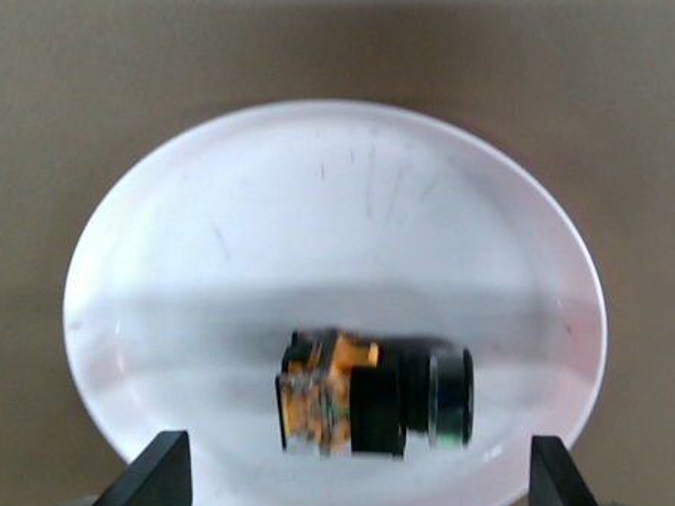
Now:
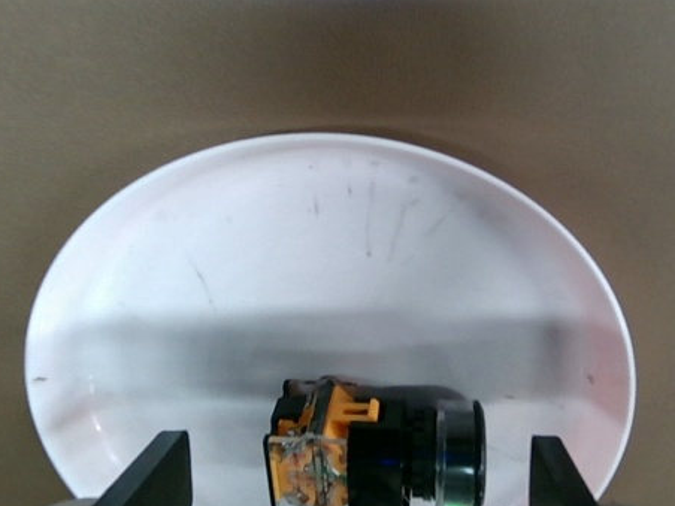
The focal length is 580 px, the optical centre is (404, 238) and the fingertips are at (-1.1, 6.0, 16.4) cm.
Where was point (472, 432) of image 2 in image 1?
[461, 375]
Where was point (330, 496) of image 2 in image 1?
[334, 431]
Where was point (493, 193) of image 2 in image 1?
[480, 157]
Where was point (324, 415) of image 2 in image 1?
[329, 361]
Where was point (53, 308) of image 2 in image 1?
[88, 264]
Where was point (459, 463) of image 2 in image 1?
[449, 403]
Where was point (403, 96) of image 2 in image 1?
[401, 70]
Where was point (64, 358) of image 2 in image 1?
[99, 311]
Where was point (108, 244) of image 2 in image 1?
[137, 204]
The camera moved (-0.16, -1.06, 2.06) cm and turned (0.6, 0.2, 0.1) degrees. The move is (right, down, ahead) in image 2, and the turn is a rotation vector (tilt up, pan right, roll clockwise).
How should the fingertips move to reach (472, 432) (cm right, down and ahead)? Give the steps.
In image 1: (461, 375)
Lens distortion: small
Corrected for the turn = (461, 375) rotated by (-0.6, -0.2, -0.1) degrees = (459, 381)
Parallax in y = 381 - 432 = -51 px
Pixels from centre = 381 - 238 = 143 px
Depth = (focal length · move down - pixels from centre · move ahead) / parallax = (580 · (-1.06) - 143 · 2.06) / (-51) = (-614.8 - 294.58) / (-51) = -909.38 / (-51) = 17.8 cm
Right of the camera = (x - centre x) · depth / focal length = (472 - 404) · 17.8 / 580 = 2.1 cm
Down from the camera = (y - centre y) · depth / focal length = (432 - 238) · 17.8 / 580 = 6.0 cm
Offset = (right, down, depth) - fingertips = (2.1, 6.0, 17.8) - (-1.1, 6.0, 16.4) = (3.2, 0.0, 1.4) cm
Would the fingertips close on that exact spot? maybe
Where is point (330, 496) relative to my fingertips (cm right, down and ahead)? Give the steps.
In image 1: (334, 431)
Lens distortion: small
Corrected for the turn = (334, 431) rotated by (-0.6, -0.2, -0.1) degrees = (332, 438)
Parallax in y = 438 - 496 = -58 px
Pixels from centre = 438 - 238 = 200 px
Depth = (focal length · move down - pixels from centre · move ahead) / parallax = (580 · (-1.06) - 200 · 2.06) / (-58) = (-614.8 - 412) / (-58) = -1026.8 / (-58) = 17.7 cm
Right of the camera = (x - centre x) · depth / focal length = (330 - 404) · 17.7 / 580 = -2.3 cm
Down from the camera = (y - centre y) · depth / focal length = (496 - 238) · 17.7 / 580 = 7.9 cm
Offset = (right, down, depth) - fingertips = (-2.3, 7.9, 17.7) - (-1.1, 6.0, 16.4) = (-1.2, 1.9, 1.3) cm
Would the fingertips close on that exact spot? no
